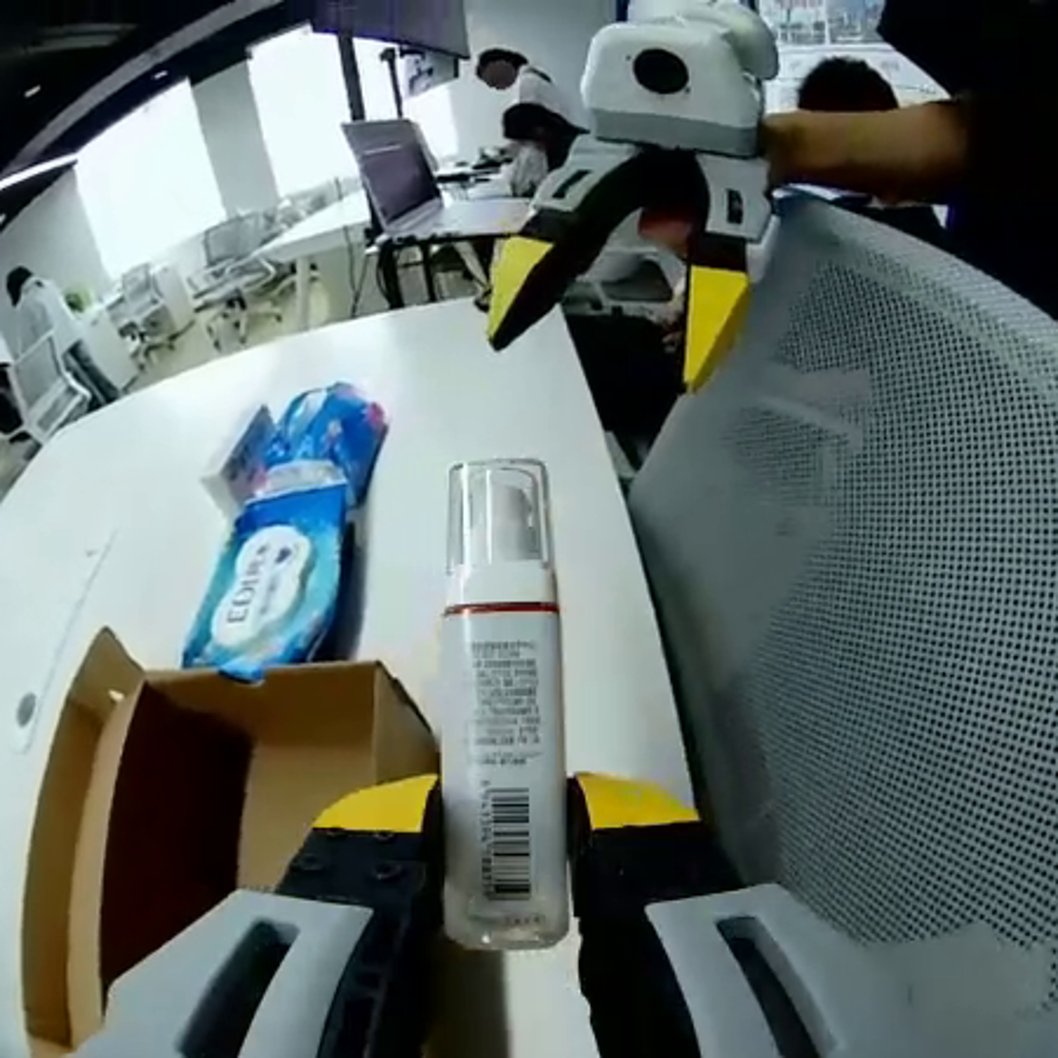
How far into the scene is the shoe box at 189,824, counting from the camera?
21.5 centimeters.
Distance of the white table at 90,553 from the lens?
44.6 centimeters.
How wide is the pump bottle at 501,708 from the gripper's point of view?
2.8 centimeters.
